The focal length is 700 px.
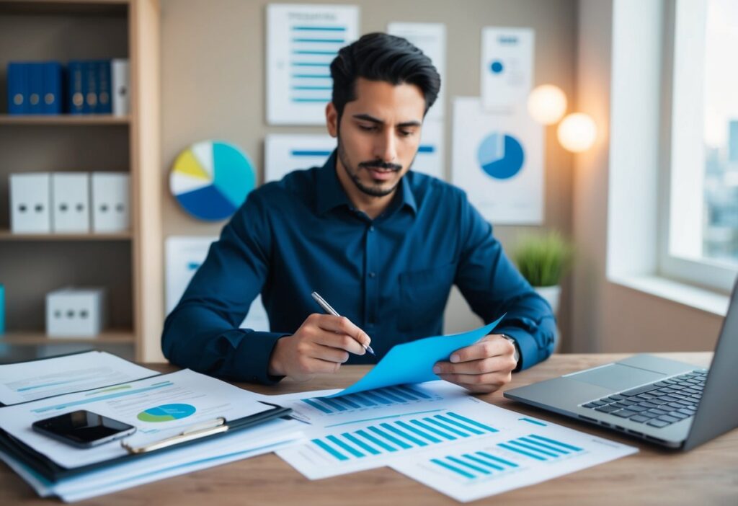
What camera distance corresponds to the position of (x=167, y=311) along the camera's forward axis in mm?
3291

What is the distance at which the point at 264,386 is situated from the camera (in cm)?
115

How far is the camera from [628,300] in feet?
9.24

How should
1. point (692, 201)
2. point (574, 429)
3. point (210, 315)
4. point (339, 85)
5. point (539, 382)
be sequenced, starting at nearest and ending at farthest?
point (574, 429), point (539, 382), point (210, 315), point (339, 85), point (692, 201)

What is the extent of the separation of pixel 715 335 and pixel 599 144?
1166 millimetres

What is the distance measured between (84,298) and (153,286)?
11.4 inches

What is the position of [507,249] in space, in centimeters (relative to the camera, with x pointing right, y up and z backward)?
(67, 2, -342)

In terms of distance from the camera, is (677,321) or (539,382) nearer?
(539,382)

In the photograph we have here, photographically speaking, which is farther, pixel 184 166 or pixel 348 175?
pixel 184 166

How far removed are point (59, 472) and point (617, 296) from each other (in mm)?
2580

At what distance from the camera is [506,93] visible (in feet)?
11.0

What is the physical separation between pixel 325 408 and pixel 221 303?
585mm

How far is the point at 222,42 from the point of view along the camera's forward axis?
323 cm

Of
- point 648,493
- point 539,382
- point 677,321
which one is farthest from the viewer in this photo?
point 677,321

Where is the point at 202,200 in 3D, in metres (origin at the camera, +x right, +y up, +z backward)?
(-0.76, 0.24, -3.23)

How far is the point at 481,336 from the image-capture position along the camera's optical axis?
44.4 inches

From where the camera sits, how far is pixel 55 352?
3070 mm

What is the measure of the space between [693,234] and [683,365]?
1718 mm

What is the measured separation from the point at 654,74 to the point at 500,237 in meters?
0.99

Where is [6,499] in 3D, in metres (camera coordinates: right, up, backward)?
(-0.37, -0.25, -0.72)

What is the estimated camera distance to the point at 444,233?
1858 mm

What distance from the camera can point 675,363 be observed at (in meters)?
1.29

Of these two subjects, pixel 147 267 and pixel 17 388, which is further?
pixel 147 267
